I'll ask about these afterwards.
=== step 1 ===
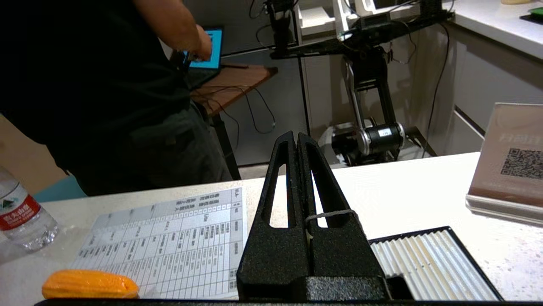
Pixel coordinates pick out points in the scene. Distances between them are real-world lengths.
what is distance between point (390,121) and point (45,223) About 4.0 feet, straight-line.
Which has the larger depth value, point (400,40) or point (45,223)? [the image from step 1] The more distant is point (400,40).
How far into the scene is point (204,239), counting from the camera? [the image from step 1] 1.4 feet.
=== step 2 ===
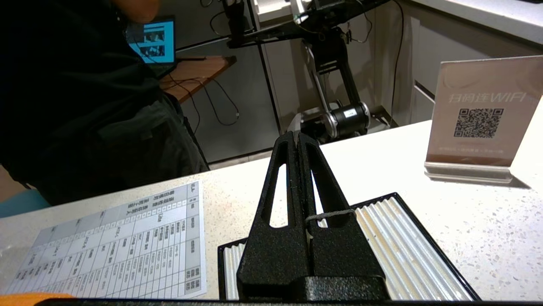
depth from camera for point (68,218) Roughly 1.6 feet from the viewpoint.
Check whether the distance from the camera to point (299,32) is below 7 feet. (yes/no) Yes
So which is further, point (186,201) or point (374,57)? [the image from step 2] Point (374,57), by depth.
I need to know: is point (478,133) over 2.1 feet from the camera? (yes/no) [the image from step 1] Yes
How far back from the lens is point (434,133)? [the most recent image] About 1.2 feet.
